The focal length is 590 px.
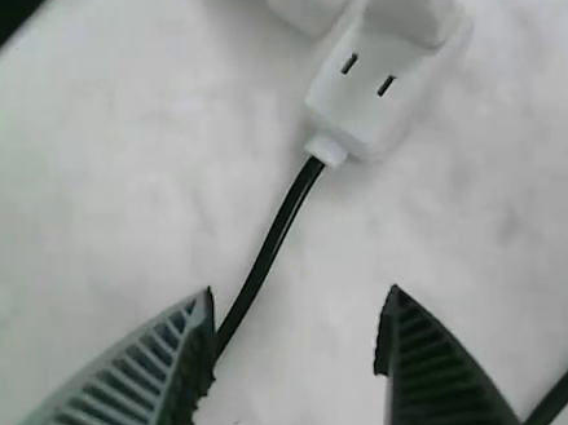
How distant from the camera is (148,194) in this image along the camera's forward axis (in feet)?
0.554

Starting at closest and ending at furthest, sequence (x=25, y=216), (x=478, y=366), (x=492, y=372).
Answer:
(x=478, y=366), (x=492, y=372), (x=25, y=216)

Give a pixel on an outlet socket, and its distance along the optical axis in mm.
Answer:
[373, 88], 145 mm

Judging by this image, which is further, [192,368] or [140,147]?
[140,147]

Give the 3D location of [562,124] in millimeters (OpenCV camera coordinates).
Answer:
(69, -22, 154)

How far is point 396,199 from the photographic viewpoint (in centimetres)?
15.8

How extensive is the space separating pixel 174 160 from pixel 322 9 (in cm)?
5.9

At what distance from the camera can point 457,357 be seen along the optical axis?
109 mm

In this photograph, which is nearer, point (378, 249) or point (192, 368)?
point (192, 368)

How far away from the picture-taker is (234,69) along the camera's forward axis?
0.169 m

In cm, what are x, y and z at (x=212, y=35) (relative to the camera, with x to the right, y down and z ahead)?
(-2.1, -5.2, 17.2)

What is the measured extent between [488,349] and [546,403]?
17mm

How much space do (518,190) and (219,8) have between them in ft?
0.318

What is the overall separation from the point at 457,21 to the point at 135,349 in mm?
104

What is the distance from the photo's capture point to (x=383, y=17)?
141 mm

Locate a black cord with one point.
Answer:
(262, 268)

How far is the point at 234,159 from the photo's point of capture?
166 mm

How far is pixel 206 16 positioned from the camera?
0.173 metres

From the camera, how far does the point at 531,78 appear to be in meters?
0.156
